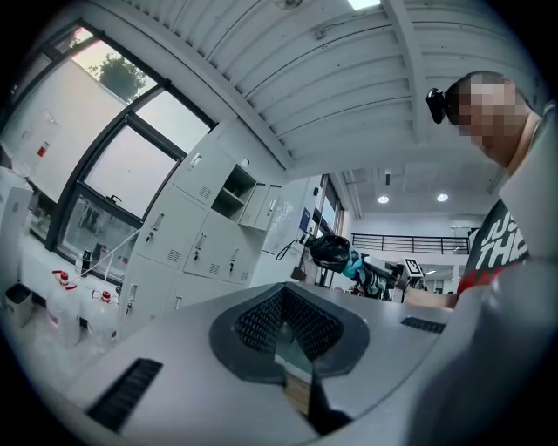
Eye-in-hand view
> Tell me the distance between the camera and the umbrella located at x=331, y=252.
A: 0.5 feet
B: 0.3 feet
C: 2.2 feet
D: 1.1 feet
D
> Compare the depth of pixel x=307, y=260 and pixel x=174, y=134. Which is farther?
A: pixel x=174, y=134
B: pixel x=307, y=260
B
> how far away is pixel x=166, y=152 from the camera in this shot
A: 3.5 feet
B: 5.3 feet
A
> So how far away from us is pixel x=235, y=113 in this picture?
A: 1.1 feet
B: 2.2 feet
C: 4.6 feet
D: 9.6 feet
C
